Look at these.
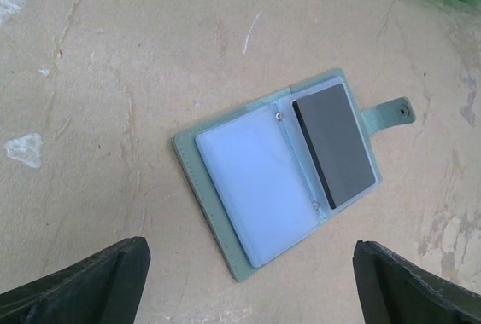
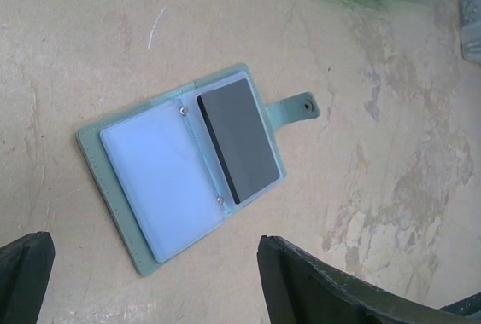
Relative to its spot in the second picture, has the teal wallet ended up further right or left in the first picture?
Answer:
right
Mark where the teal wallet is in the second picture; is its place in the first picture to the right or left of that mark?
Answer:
right
